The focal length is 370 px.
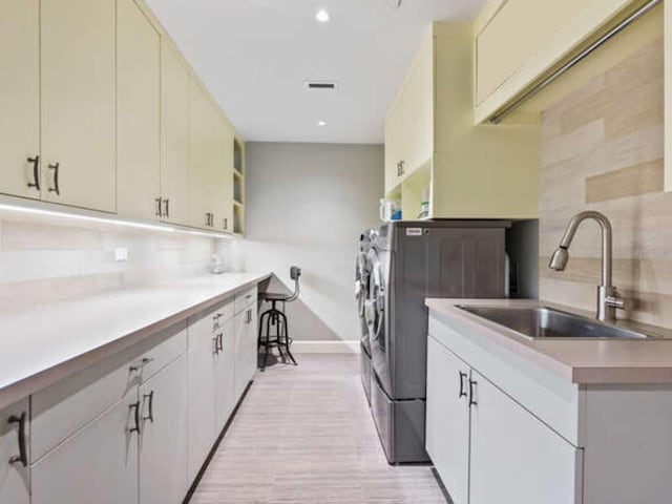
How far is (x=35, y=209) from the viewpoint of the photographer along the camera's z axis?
4.09 ft

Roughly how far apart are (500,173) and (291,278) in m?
2.65

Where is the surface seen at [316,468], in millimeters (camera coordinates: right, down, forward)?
(-108, 1204, 2039)

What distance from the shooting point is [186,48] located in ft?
7.42

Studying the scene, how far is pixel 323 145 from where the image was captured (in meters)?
4.30

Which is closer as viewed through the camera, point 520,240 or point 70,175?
point 70,175

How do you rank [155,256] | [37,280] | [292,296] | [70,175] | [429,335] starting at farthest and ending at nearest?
[292,296] → [155,256] → [429,335] → [37,280] → [70,175]

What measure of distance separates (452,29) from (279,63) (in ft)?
3.58

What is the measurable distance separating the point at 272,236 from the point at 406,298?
101 inches

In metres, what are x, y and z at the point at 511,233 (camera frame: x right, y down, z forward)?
(1.10, -0.11, 2.30)

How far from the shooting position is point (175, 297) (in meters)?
1.93

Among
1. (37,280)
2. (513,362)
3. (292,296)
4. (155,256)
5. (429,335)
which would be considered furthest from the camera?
(292,296)

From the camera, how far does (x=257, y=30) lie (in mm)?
2078

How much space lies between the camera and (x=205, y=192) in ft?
9.36

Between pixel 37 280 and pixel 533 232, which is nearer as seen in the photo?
pixel 37 280

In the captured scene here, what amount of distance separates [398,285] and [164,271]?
6.15ft

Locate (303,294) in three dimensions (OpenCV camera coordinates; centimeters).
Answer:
(-37, 50, 428)

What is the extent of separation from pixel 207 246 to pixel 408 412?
276 cm

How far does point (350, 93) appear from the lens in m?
2.88

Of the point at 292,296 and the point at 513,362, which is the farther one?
the point at 292,296

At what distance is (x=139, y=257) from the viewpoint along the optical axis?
2492 millimetres

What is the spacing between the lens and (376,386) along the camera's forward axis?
244 centimetres

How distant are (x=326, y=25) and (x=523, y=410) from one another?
80.8 inches
